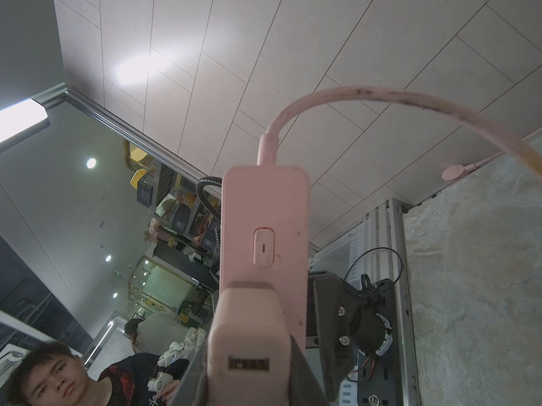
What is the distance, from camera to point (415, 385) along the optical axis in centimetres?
32.7

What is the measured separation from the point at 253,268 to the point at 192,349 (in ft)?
3.192

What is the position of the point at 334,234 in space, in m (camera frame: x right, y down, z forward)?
(0.189, 0.093, 0.717)

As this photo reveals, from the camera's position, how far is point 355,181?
23.18 inches

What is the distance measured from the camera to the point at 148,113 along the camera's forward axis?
0.637m

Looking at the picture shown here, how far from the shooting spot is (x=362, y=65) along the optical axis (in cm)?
44.2

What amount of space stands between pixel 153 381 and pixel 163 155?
74.2 centimetres

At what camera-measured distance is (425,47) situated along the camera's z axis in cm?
40.7

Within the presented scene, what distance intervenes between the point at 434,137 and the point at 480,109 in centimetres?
6.8

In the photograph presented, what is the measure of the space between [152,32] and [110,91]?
240mm

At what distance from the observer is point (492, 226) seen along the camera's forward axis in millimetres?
360

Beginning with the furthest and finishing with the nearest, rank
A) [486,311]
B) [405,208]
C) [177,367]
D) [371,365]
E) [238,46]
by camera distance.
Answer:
[177,367] > [405,208] > [238,46] > [371,365] > [486,311]

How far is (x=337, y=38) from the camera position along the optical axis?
0.429 m

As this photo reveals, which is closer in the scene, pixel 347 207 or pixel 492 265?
pixel 492 265

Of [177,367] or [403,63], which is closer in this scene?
[403,63]

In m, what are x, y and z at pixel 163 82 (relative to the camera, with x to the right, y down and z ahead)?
(-0.276, -0.284, 0.568)

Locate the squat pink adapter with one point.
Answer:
(247, 336)

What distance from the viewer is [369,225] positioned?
0.597 meters
